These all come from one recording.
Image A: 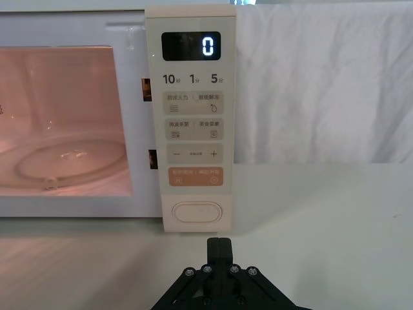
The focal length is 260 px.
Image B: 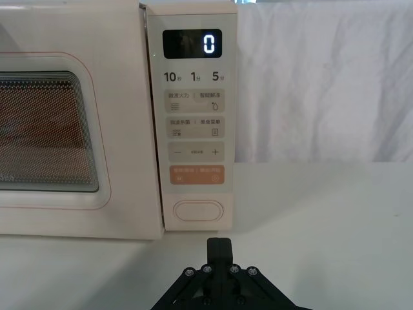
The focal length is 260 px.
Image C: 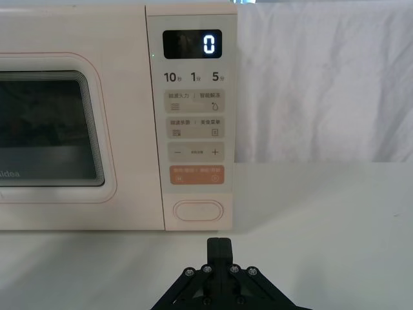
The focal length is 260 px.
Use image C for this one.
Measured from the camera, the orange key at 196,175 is 27cm away.
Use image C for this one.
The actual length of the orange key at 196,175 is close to 6cm.
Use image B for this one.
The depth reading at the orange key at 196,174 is 27cm.
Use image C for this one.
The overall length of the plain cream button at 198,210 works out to 6cm.
